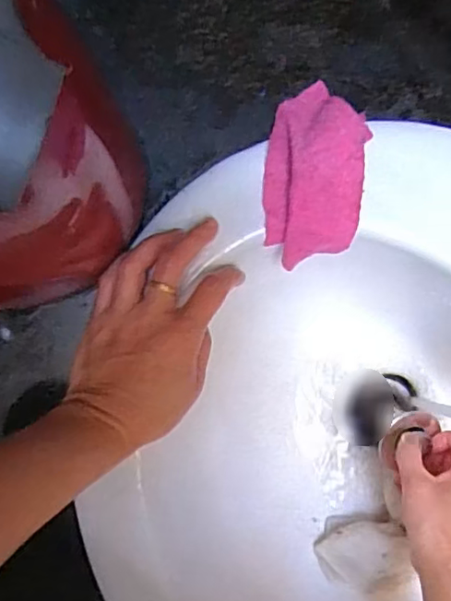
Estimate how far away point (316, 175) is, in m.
0.372
